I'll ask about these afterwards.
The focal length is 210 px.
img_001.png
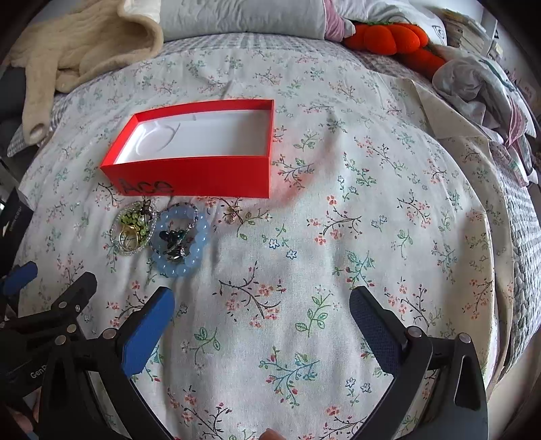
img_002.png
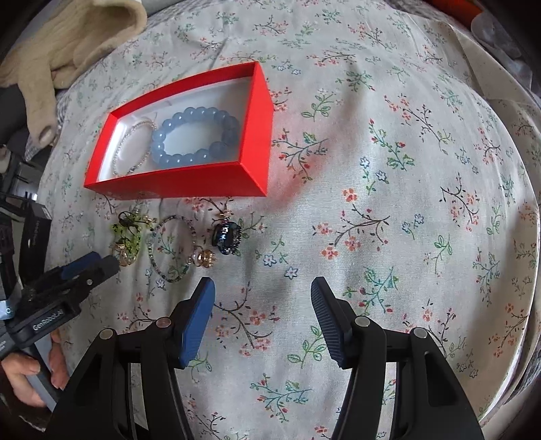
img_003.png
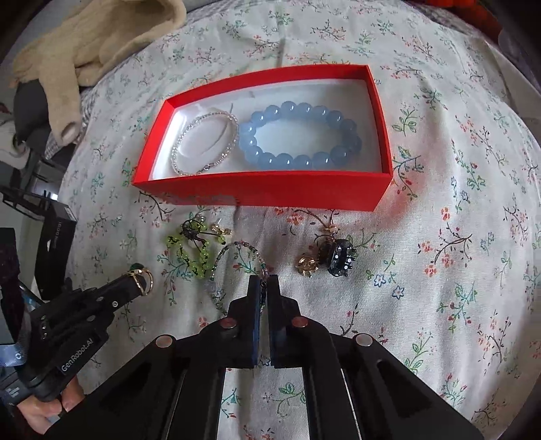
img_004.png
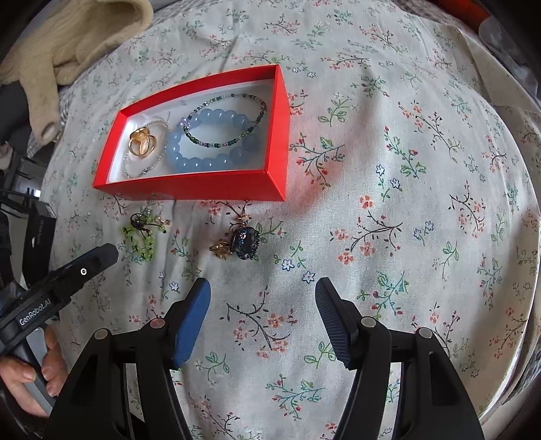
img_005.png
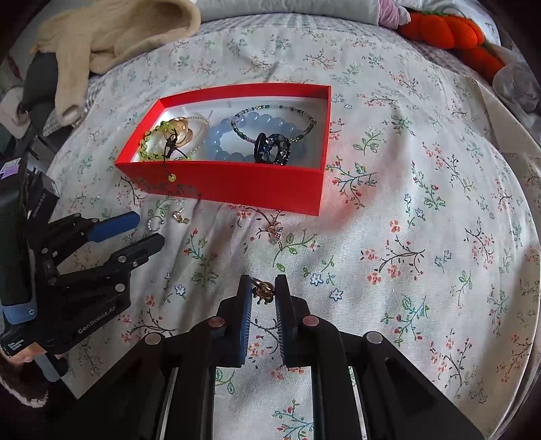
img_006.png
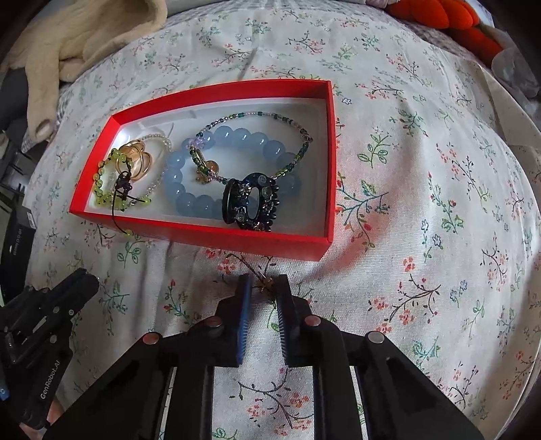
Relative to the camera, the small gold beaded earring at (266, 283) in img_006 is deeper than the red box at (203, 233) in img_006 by 3.7 centimeters.
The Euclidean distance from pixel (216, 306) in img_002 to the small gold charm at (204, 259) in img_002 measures 3.9 centimeters.
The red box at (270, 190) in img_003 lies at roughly 12.6 centimeters from the camera.
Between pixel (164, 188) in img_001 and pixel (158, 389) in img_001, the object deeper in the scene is pixel (164, 188) in img_001.
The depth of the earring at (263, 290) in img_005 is 11.9 centimeters.
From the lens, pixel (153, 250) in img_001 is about 18.3 centimeters away.
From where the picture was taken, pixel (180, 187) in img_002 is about 14.8 centimeters away.
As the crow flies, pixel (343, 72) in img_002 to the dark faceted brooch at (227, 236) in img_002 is 21.0 centimeters.
